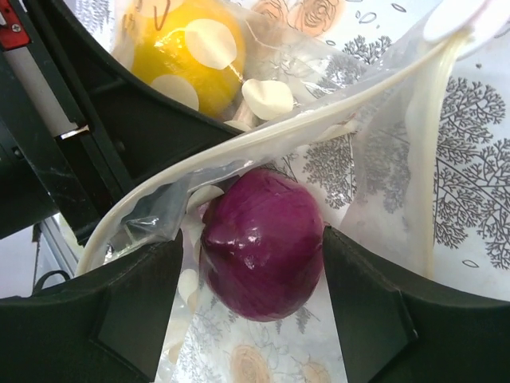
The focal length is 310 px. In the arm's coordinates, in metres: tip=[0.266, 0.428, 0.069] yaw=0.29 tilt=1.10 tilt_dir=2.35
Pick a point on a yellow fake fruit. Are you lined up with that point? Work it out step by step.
Yellow fake fruit: pixel (183, 47)
Where the gripper would land if it went straight down: (252, 235)
Gap right in the picture ≈ -0.037 m
Gap up in the picture ≈ 0.099 m
Picture right, in the arm's axes = (cos(yaw), sin(yaw)) = (cos(0.29), sin(0.29)) = (0.958, 0.286)
Picture up, in the arm's axes = (-sin(yaw), cos(yaw)) = (-0.286, 0.958)
Move = gap right * picture right + gap up * picture up = -0.037 * (0.958, 0.286) + 0.099 * (-0.286, 0.958) = (-0.064, 0.084) m
New position = tip + move = (0.266, 0.428) + (-0.064, 0.084) = (0.202, 0.512) m
Distance to move = sqrt((-0.064)^2 + 0.084^2) = 0.106 m
Lined up (within 0.02 m)? 0.106 >= 0.02, so no
